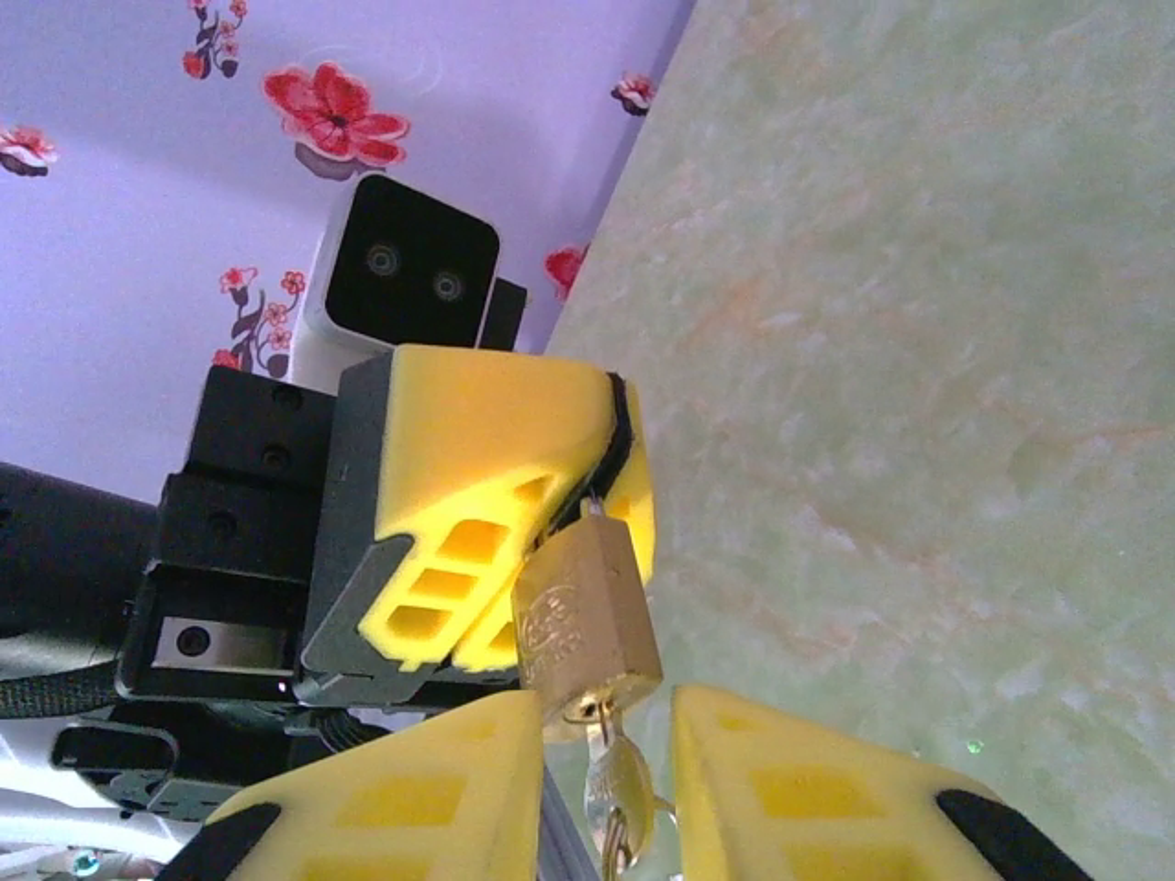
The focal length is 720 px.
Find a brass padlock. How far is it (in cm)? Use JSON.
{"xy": [590, 659], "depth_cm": 9.5}
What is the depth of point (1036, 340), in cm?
22.9
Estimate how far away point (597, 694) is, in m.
0.093
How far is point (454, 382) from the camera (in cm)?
11.3
